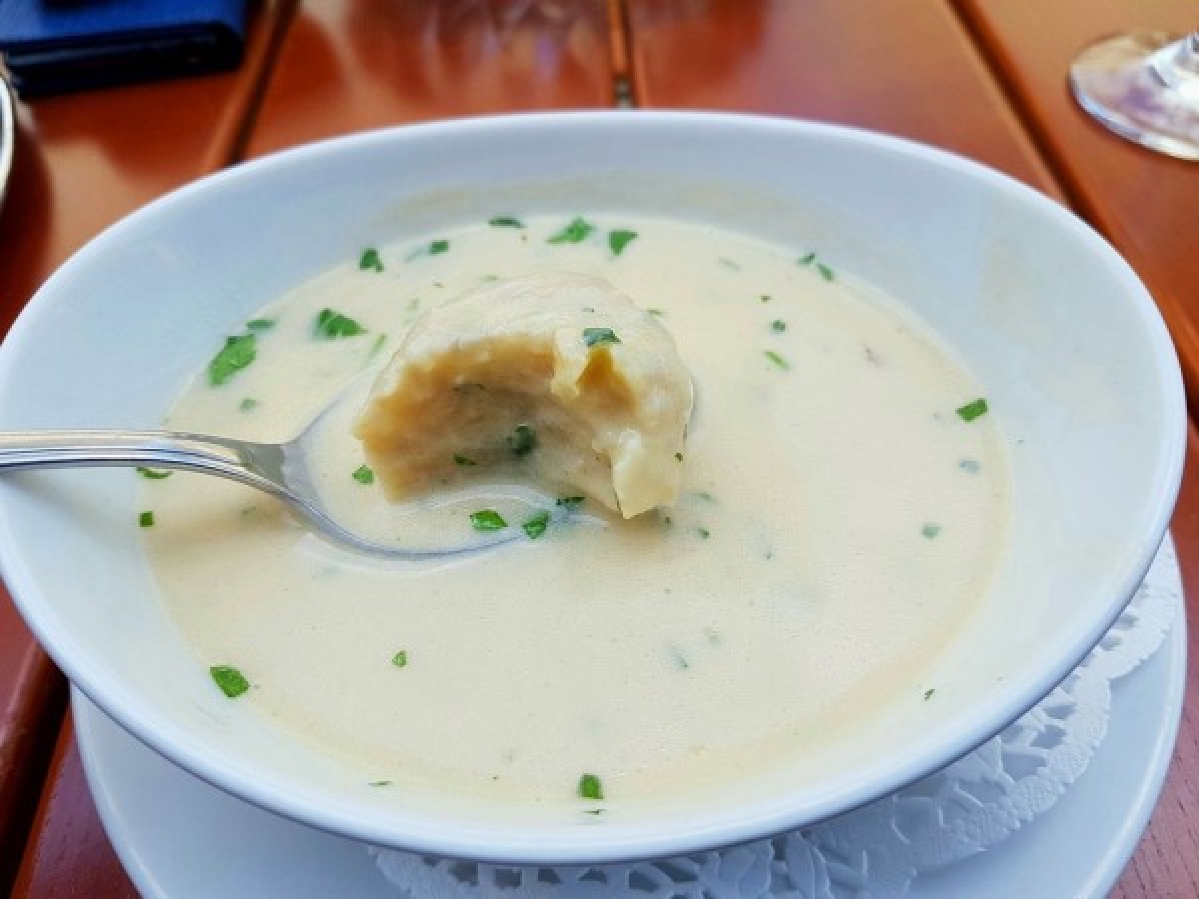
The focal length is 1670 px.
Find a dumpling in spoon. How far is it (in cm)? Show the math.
Position in the image: (534, 396)
Opposite edges: (370, 396), (690, 396)
Size in pixels = 690 - 370 = 320 px
Real size: about 4.8 cm
Depth = focal length * real size / size in pixels = 1670 * 4.8 / 320 = 25.1 cm
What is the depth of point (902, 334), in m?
0.290
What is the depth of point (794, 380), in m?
0.278
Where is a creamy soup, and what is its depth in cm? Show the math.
Position in the image: (594, 592)
Opposite edges: (156, 574), (1008, 490)
Size in pixels = sqrt((1008 - 156)^2 + (574 - 490)^2) = 856 px
Real size: about 12.7 cm
Depth = focal length * real size / size in pixels = 1670 * 12.7 / 856 = 24.8 cm
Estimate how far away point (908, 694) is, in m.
0.230
